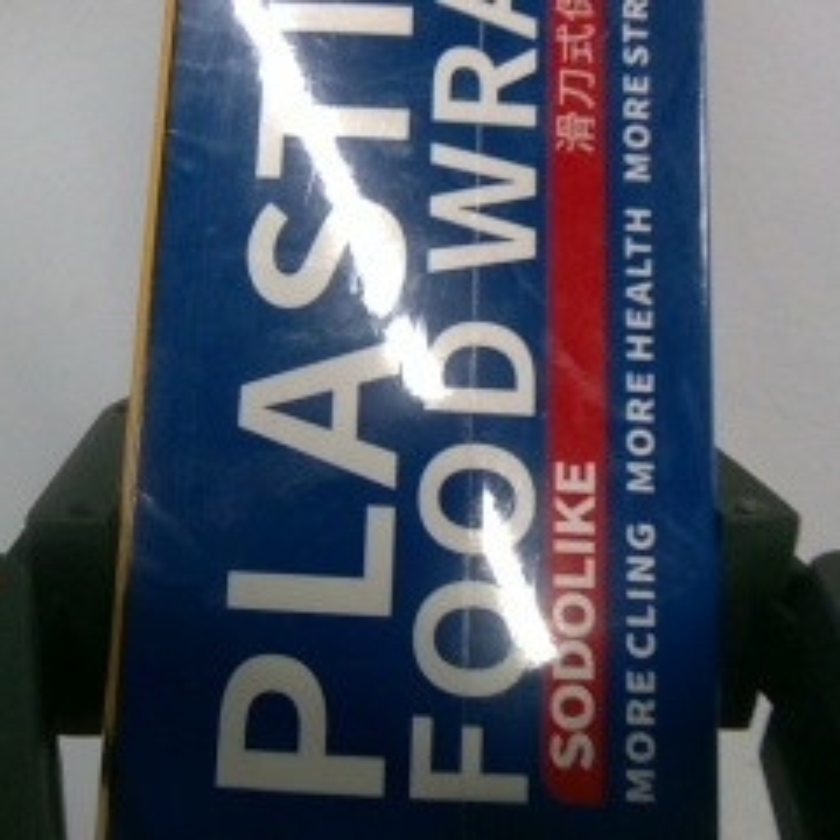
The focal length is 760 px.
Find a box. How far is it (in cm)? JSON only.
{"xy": [414, 666], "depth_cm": 7.3}
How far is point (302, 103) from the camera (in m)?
0.082
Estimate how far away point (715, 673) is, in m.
0.072
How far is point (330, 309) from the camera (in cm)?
7.8
